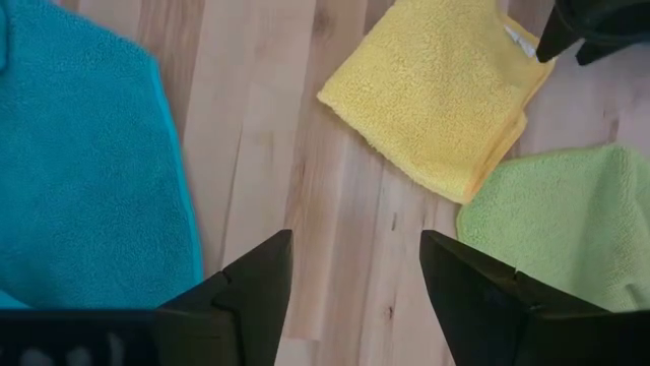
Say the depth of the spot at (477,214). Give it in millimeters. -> It's roughly 293 mm from the lens.
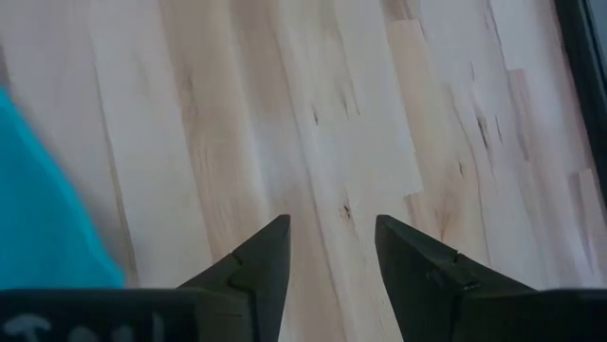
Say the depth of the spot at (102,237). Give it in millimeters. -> It's roughly 179 mm from the lens.
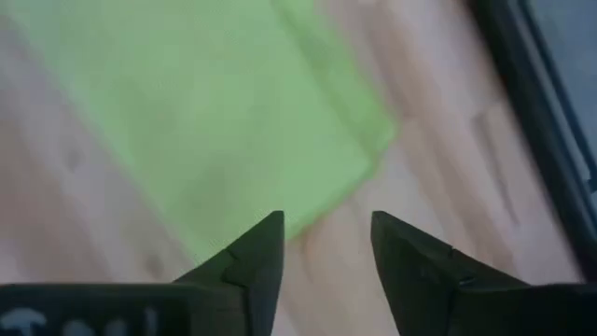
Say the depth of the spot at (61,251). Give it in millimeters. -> It's roughly 162 mm from the lens.
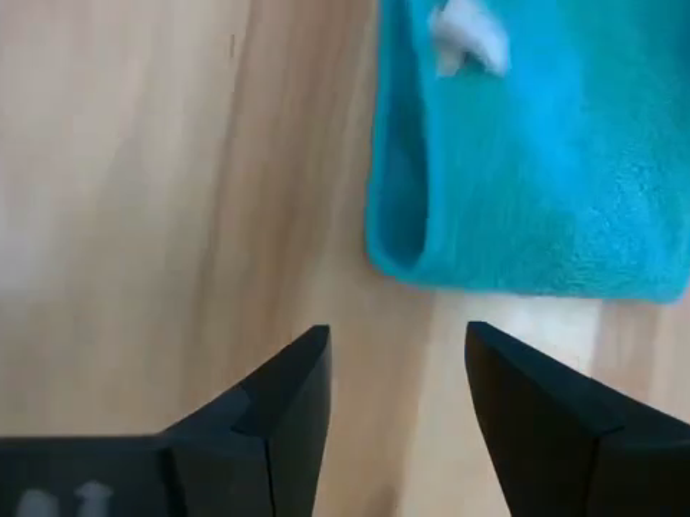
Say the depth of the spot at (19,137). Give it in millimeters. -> It's roughly 110 mm from the lens.
